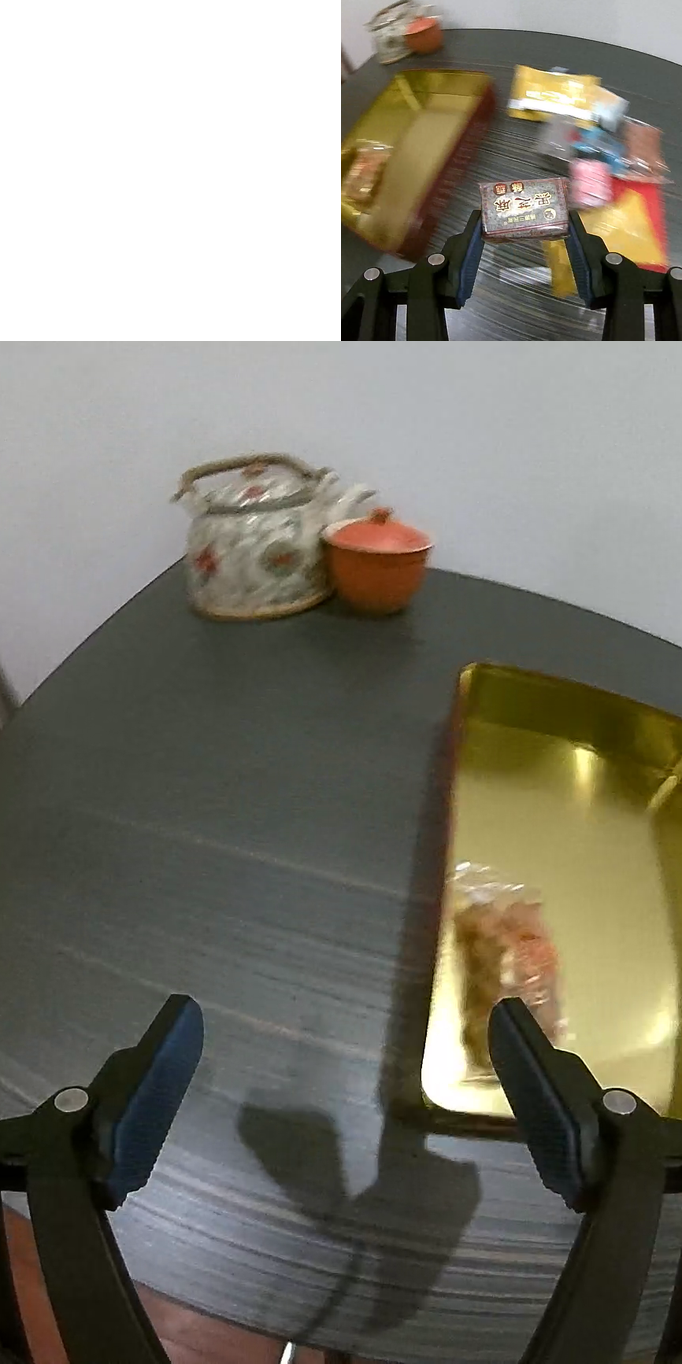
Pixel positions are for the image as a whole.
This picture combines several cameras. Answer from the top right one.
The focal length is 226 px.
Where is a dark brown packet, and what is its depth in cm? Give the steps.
Position in the image: (524, 207)
Edge pixels: (481, 212), (567, 208)
Span in pixels = √((567 − 481)² + (212 − 208)²) = 86 px
Real span ≈ 4.2 cm
Distance from the camera = focal length × real span ÷ span in pixels = 226 × 4.2 ÷ 86 = 11.0 cm
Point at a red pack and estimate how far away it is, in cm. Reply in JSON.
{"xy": [653, 203], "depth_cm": 19.1}
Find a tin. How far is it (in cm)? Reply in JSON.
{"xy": [467, 145], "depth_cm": 23.0}
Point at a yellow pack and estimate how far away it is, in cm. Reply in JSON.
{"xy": [547, 97], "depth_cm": 26.4}
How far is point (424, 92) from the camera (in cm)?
33.0
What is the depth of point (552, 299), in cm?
16.5
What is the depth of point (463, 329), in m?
0.151
